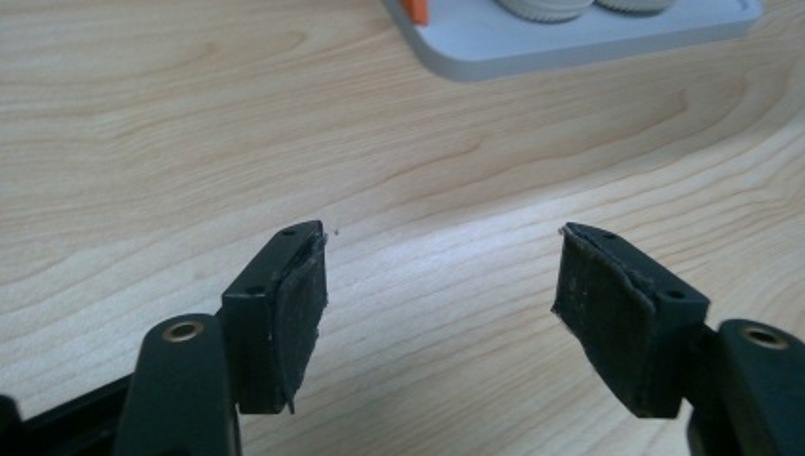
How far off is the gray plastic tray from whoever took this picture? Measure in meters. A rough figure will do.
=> 0.21 meters
